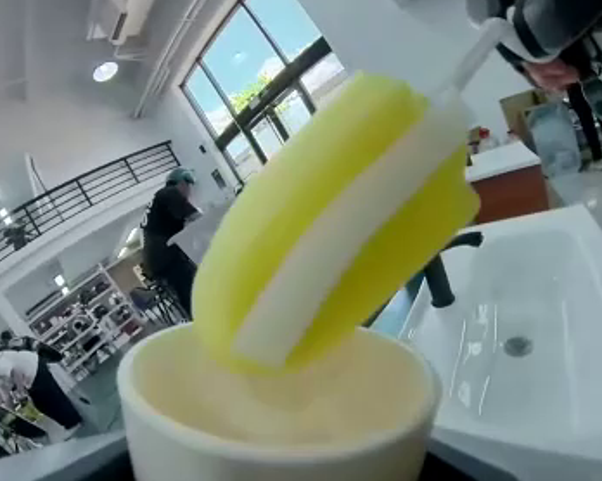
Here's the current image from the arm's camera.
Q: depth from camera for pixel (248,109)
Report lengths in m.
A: 5.02
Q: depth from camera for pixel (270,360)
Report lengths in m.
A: 0.06
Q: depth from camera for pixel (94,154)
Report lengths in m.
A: 4.77
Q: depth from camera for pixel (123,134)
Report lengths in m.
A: 5.32
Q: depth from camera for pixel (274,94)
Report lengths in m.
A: 4.66
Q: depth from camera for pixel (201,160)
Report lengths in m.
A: 5.88
